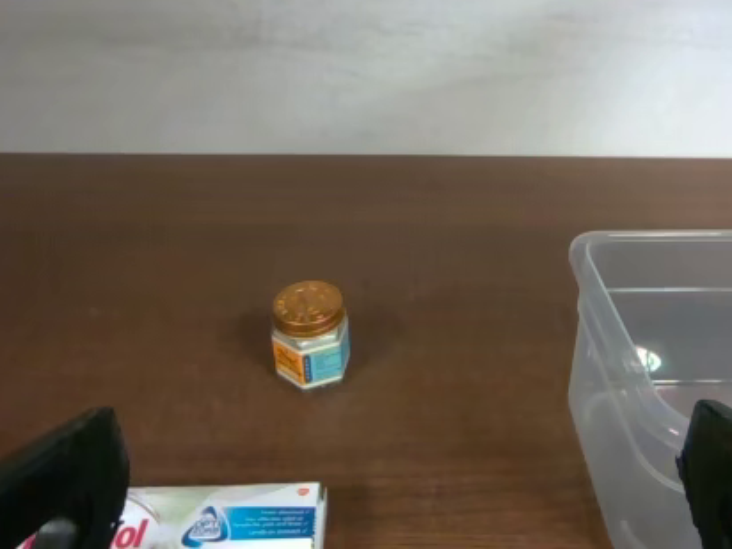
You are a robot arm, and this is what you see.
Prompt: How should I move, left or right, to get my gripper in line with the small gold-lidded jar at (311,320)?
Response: left

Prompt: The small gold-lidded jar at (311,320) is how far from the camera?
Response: 0.318 metres

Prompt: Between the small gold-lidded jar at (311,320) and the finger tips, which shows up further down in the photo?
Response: the finger tips

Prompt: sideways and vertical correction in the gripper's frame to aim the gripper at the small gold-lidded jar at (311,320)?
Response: left 0.055 metres, then down 0.112 metres

